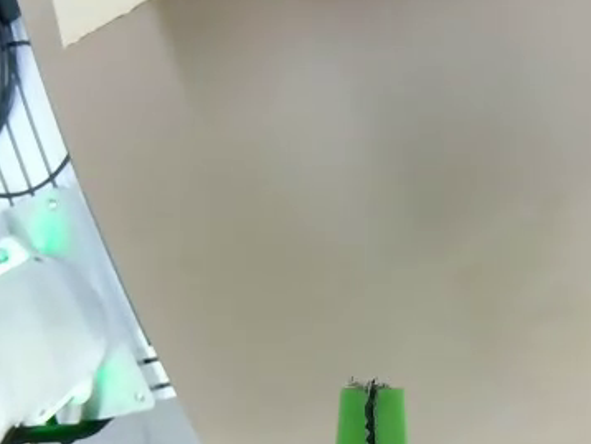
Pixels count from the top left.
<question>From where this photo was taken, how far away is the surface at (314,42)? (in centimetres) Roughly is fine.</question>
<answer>33</answer>
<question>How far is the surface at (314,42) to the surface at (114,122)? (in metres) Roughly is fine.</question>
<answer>0.14</answer>
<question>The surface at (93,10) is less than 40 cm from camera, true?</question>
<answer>yes</answer>
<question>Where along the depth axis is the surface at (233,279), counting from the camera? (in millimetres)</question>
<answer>376</answer>
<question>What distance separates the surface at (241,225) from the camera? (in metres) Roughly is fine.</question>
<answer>0.37</answer>
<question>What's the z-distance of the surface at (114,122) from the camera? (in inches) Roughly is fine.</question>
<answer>14</answer>
